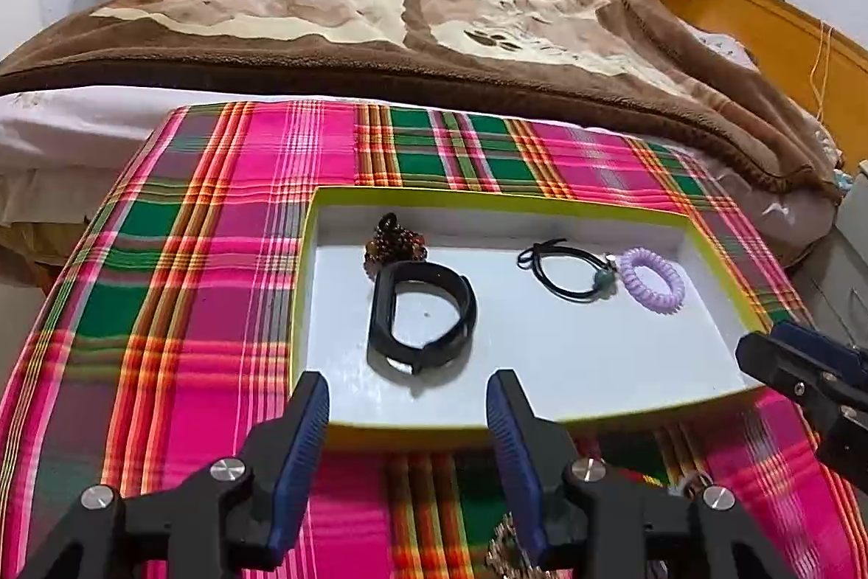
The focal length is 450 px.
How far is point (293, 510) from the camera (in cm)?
7.4
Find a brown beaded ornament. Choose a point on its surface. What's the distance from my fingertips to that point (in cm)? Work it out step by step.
Where the fingertips would meet: pixel (404, 384), depth ≈ 13.1 cm
Brown beaded ornament: pixel (394, 244), depth ≈ 25.2 cm
Ahead = object depth − fingertip depth = 25.2 − 13.1 = 12.1 cm
Right of the fingertips ≈ -0.6 cm
Down from the fingertips ≈ -4.7 cm
Distance = √(ahead² + right² + down²) = √(12.1² + (-0.6)² + (-4.7)²) = 13.0 cm
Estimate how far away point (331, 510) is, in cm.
16.4
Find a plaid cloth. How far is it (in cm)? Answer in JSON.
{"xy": [191, 347], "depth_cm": 20.8}
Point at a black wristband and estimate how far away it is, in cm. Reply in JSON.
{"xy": [421, 323], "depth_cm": 23.9}
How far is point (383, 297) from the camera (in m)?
0.223
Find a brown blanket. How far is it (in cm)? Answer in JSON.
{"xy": [383, 52], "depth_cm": 53.8}
